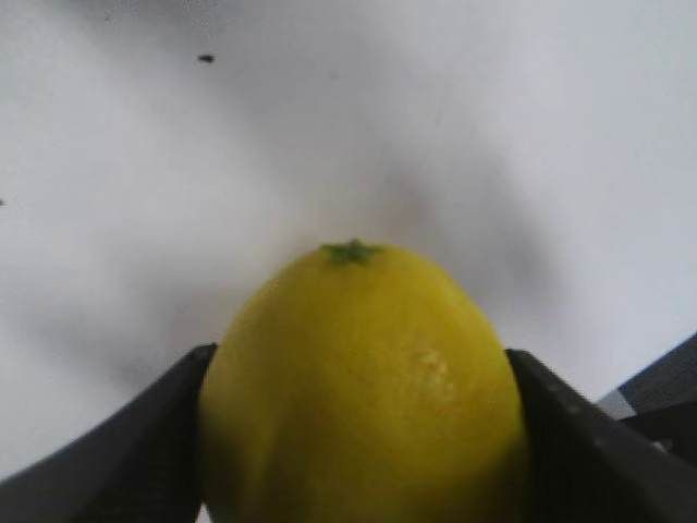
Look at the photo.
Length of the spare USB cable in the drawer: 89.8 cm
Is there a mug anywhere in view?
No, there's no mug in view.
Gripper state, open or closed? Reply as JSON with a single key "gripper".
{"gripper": "open"}
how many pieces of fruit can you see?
Just one.
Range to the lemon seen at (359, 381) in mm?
approx. 85 millimeters
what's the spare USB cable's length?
The spare USB cable is 89.8 cm long.
